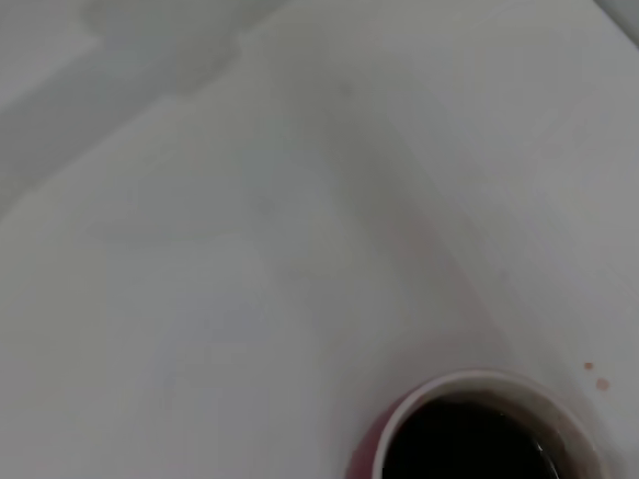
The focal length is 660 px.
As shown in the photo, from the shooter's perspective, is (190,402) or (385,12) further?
(385,12)

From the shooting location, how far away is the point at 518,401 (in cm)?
24.7

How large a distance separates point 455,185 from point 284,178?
0.092m

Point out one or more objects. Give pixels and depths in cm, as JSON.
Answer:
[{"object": "cup", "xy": [477, 443], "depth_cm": 27.0}]

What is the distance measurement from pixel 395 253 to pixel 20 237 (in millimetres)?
191

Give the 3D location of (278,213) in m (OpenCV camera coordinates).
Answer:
(-0.021, -0.014, 0.349)

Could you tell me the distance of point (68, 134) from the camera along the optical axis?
369mm

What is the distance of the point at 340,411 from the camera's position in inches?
11.96

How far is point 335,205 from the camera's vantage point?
1.154 feet

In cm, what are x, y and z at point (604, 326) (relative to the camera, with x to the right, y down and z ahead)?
(13.9, 4.2, 32.5)

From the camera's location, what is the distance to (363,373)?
31.2 cm

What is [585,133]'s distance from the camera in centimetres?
37.5

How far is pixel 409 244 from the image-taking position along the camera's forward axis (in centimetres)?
34.2

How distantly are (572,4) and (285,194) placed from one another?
0.223m

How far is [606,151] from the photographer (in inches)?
14.54

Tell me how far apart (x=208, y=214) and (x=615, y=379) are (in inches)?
8.46
